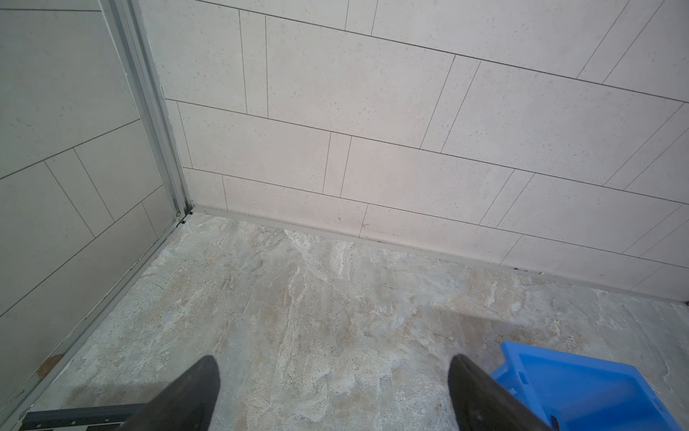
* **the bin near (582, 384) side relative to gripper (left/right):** Right
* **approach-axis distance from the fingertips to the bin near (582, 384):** 102 millimeters
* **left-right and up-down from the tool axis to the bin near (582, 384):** Right by 278 millimeters / down by 195 millimeters
